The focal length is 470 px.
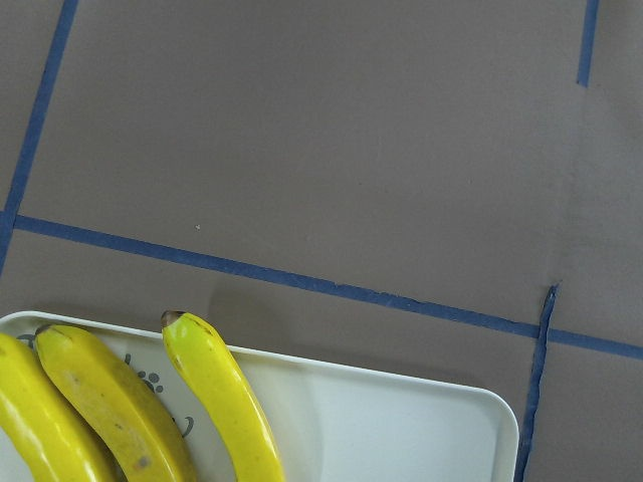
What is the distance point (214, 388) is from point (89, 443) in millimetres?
86

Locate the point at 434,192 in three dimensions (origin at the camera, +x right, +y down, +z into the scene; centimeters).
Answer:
(8.7, -4.0, 36.3)

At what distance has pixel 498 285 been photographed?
0.362 metres

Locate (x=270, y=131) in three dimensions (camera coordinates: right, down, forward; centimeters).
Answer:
(-3.9, -8.5, 35.2)

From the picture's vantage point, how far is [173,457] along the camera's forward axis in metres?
0.298

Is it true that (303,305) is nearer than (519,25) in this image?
Yes

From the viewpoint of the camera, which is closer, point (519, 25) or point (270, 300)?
point (270, 300)

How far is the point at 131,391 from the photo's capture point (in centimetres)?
30.0

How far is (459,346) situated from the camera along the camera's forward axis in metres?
0.355

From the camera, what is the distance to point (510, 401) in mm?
356

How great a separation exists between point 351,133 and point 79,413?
26.7cm

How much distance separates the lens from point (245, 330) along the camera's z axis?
1.111 ft

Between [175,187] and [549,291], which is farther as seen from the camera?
[549,291]

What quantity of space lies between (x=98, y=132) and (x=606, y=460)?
18.00 inches

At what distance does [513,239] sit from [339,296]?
14.6 cm

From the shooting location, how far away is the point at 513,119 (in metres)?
0.375

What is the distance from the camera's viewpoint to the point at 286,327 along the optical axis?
0.342m

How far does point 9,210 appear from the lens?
0.327 m

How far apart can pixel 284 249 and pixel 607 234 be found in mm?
260

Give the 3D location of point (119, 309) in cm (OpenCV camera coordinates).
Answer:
(-14.3, 4.7, 33.1)

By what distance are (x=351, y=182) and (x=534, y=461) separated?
25.4cm
